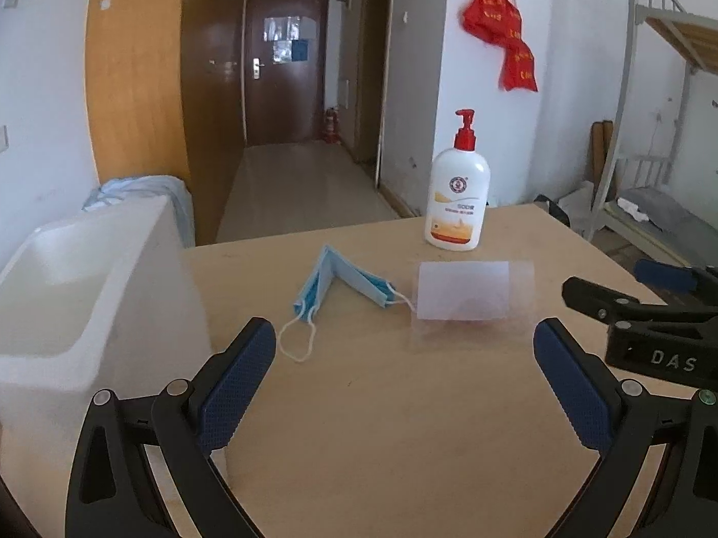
- Is the breadth of the pump bottle smaller than 200 millimetres?
= yes
- I'm trying to figure out if the pump bottle or the blue mask is closer to the camera. Which?
= blue mask
- how far away is the wooden table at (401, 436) from the camera in this shot
Answer in mm. Roughly is fine. Number only.
= 210
